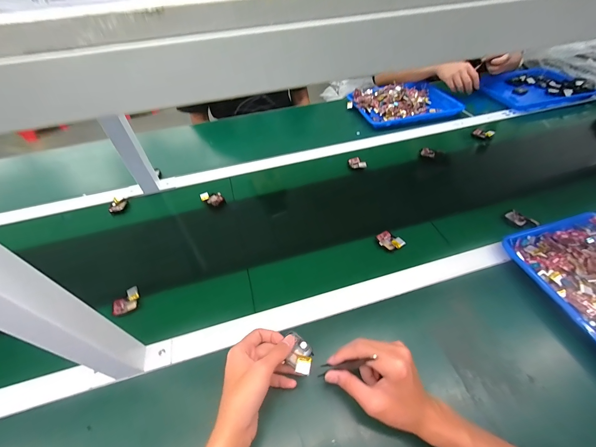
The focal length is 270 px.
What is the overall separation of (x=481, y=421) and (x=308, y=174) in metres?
1.004

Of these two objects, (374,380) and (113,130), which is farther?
(113,130)

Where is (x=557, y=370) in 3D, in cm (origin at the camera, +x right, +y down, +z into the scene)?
(38.4, 21.7, 39.5)

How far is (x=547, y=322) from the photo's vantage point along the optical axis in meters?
0.434

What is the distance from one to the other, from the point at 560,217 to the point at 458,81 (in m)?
0.546

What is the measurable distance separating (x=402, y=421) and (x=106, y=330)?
38.1 centimetres

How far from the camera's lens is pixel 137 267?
2.631 ft

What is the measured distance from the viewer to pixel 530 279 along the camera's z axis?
1.526 feet

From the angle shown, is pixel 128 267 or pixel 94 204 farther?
pixel 128 267

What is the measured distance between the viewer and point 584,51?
949 mm

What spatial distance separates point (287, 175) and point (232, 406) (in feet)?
3.289

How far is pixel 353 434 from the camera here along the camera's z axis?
351 millimetres

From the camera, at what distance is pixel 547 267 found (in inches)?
18.50

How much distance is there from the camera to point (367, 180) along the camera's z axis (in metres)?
1.119

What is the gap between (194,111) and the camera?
107.8cm

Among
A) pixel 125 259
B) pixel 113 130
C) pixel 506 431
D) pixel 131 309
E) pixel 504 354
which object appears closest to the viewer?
pixel 506 431

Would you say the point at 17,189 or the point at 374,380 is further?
the point at 17,189

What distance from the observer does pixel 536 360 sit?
1.329 ft

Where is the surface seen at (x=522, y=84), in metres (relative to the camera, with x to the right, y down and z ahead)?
(0.845, -0.522, 1.008)

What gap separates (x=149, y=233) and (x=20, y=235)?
282mm

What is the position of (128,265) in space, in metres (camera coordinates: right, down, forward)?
(-0.498, 0.123, 0.787)

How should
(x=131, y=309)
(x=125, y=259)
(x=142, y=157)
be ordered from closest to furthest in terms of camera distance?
(x=131, y=309) → (x=142, y=157) → (x=125, y=259)

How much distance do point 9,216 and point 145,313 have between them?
0.330m
